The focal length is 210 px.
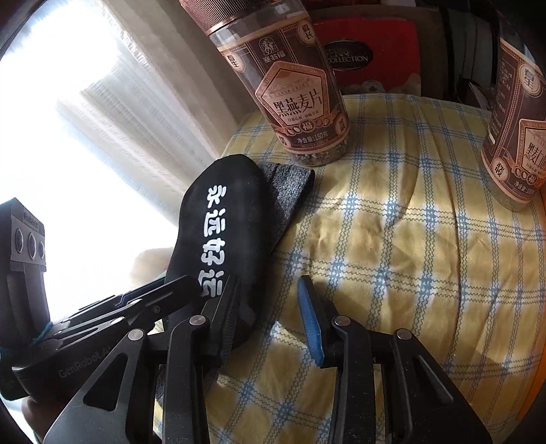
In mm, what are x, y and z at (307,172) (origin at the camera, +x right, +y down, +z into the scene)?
(29, -39, 147)

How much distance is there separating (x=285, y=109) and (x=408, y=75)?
1.281ft

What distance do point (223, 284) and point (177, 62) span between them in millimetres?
218

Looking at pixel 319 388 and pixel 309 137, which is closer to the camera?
pixel 319 388

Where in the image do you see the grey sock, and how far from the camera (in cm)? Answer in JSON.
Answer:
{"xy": [290, 191], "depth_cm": 14.8}

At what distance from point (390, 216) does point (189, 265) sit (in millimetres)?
145

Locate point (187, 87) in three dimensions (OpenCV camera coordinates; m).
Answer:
(-0.086, -0.150, 0.177)

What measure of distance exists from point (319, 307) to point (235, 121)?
0.246 meters

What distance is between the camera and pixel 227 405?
3.98 inches

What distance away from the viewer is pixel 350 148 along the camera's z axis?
6.14 inches

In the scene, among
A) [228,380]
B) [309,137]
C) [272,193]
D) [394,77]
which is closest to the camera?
[228,380]

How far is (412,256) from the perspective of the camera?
102mm

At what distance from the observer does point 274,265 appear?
137 millimetres

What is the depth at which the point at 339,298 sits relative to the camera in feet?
0.362

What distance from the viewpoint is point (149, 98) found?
0.190 meters

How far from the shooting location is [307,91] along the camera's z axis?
10.6cm

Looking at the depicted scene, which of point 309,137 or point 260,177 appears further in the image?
point 260,177

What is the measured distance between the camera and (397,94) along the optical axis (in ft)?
0.524
